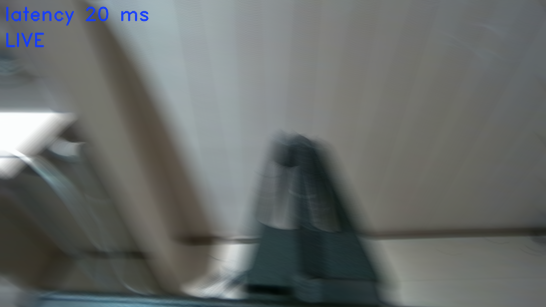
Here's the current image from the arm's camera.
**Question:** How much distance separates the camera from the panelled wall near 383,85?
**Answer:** 62.9 cm

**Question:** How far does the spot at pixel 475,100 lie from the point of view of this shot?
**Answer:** 63.1 cm

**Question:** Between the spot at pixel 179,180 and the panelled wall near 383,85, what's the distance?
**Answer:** 67.0 cm

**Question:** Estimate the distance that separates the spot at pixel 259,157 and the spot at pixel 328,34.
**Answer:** 38.7 cm

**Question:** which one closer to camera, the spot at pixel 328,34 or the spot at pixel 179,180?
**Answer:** the spot at pixel 328,34

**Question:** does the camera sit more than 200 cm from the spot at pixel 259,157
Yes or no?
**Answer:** no

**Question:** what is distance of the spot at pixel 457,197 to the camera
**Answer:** 84.6 cm

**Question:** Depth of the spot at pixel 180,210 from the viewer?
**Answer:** 101.8 cm

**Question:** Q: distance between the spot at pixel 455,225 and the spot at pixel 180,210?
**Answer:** 96.5 cm

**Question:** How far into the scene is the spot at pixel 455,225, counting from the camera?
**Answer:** 94.2 cm

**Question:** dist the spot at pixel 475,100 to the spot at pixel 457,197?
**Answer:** 34.9 cm

